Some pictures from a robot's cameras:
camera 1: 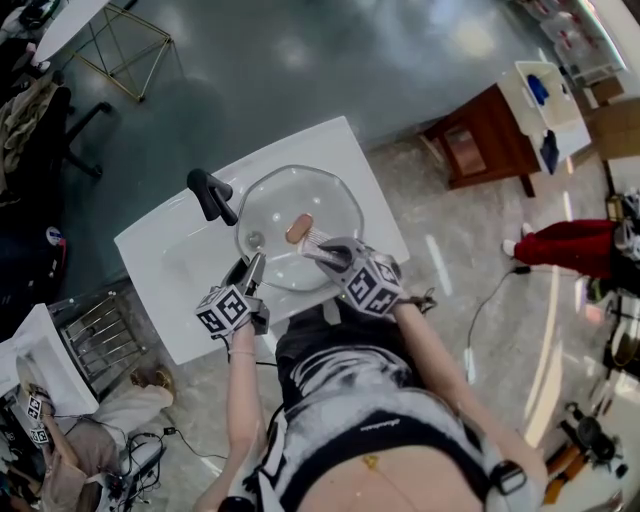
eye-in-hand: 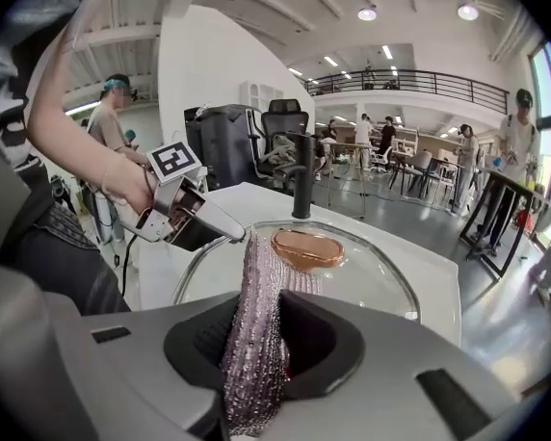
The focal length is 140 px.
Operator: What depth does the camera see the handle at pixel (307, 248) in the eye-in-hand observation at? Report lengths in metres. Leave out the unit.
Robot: 0.136
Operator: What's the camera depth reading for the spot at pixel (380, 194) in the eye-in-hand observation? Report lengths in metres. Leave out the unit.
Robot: 1.973
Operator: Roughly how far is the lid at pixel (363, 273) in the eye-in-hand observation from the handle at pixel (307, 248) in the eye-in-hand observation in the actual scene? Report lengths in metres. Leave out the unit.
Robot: 0.125
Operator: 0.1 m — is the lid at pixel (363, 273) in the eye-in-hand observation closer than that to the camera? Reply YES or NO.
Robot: NO
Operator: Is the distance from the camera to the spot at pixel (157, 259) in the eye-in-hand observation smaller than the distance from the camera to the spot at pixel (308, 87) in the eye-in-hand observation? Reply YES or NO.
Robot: YES
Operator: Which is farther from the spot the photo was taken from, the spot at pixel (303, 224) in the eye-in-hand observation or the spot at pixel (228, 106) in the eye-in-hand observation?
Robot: spot at pixel (228, 106) in the eye-in-hand observation
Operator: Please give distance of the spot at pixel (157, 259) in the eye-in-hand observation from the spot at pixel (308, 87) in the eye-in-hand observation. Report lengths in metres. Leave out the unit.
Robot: 6.569
